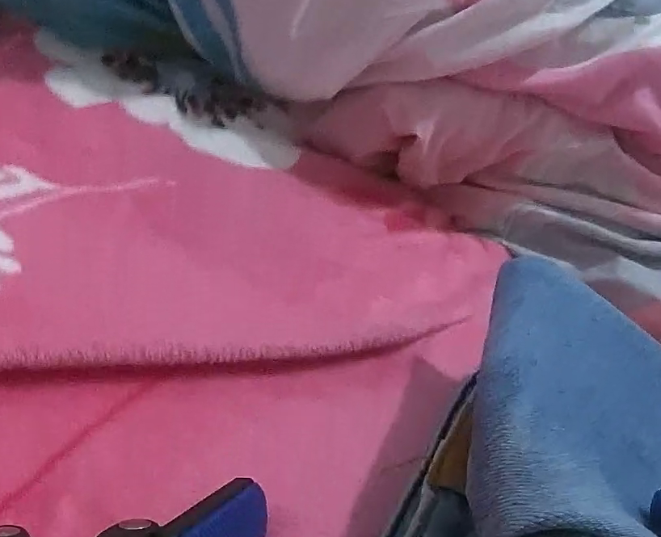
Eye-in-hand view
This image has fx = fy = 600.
Q: So how far away from us is the spot at 438,265 in this picture? (Unit: cm) Reply in plain English.
A: I'd estimate 37.7 centimeters.
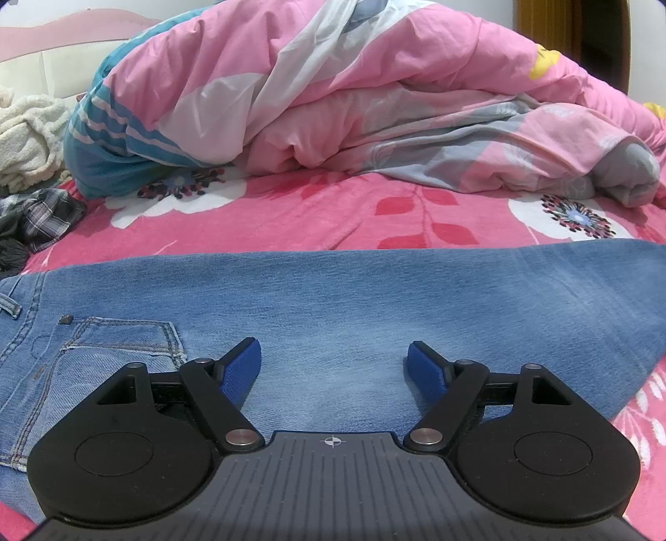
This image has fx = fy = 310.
Q: So how far away from us is the spot at 351,155 in this picture? (Unit: cm) Reply in plain English.
A: I'd estimate 39.4 centimeters.
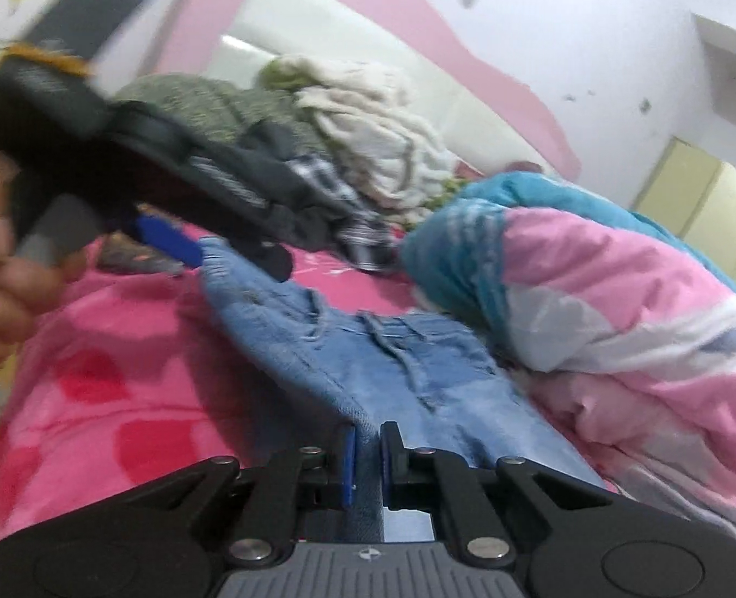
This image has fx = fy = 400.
Q: So how far away from us is the spot at 334,86 in this picture? (Unit: cm) Reply in plain English.
A: I'd estimate 72.8 centimeters.
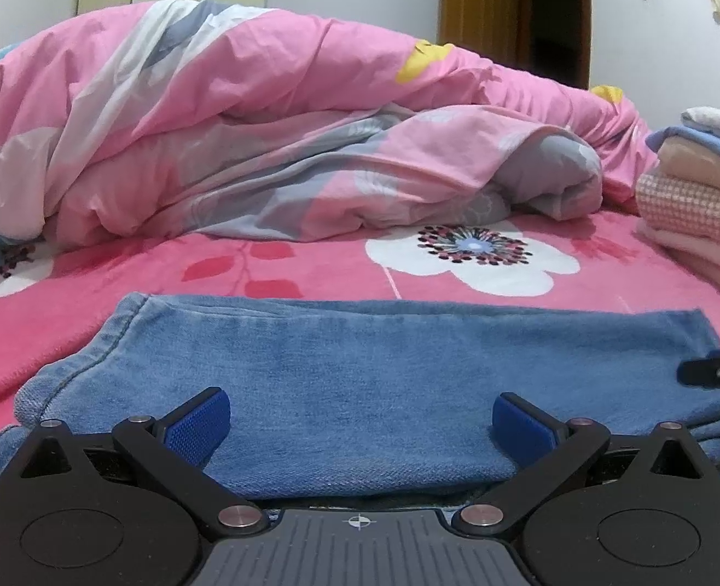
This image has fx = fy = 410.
Q: So how far away from us is the spot at 692,215 in this picture? (Unit: cm) Reply in plain English.
A: I'd estimate 42.5 centimeters.
